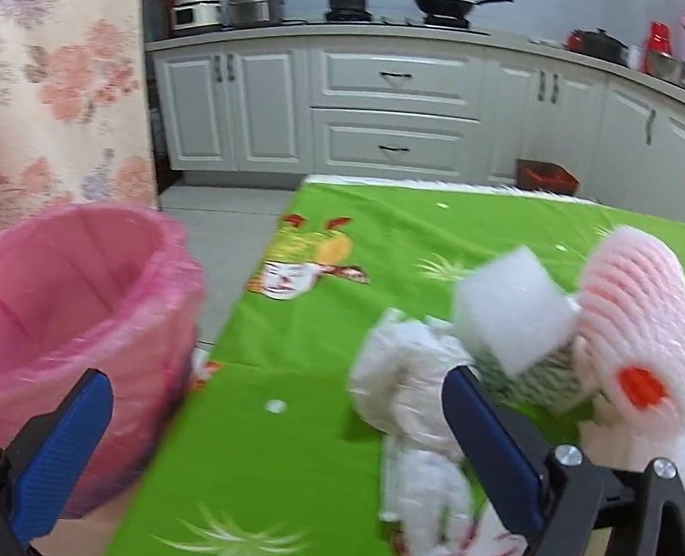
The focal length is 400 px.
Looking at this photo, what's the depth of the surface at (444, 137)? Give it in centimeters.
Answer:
161.3
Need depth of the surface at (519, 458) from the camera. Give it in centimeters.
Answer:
7.6
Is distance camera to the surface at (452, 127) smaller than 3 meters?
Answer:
Yes.
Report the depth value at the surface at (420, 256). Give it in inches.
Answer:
14.9
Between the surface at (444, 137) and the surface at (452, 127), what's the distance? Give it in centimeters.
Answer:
5.6
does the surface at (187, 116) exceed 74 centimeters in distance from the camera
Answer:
Yes.
